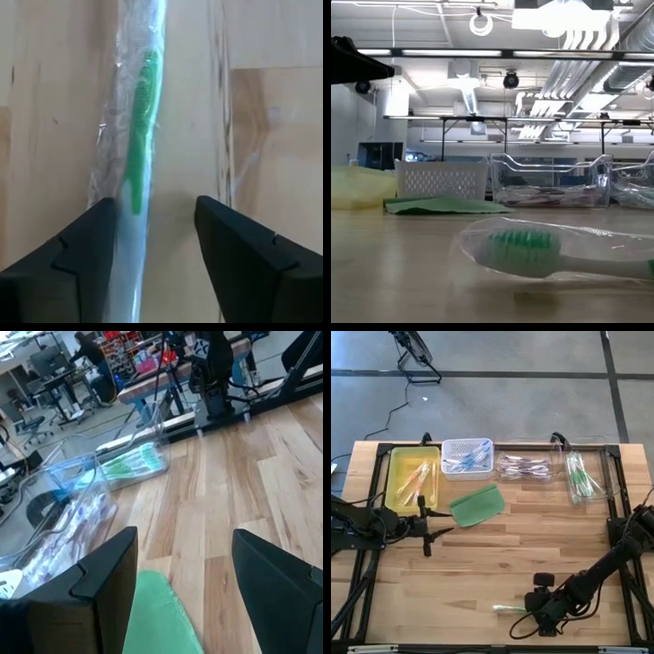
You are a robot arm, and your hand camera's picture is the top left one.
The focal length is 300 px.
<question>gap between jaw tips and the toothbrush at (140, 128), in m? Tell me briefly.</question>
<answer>Measured from the fingertips, the toothbrush at (140, 128) is 0.030 metres away.</answer>
